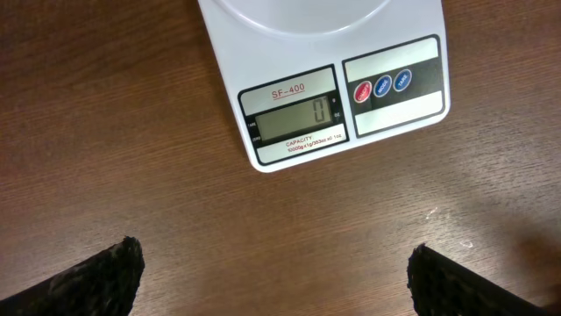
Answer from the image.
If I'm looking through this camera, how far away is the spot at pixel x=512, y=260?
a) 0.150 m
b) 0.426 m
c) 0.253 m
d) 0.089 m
c) 0.253 m
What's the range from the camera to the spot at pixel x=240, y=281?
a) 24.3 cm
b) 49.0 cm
a) 24.3 cm
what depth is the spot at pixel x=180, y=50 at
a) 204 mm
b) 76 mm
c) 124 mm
a) 204 mm
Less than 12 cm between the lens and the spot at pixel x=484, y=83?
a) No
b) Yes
a) No
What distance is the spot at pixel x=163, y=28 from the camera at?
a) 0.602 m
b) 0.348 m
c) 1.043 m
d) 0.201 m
d) 0.201 m
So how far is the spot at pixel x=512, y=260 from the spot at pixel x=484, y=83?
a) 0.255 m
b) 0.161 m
b) 0.161 m
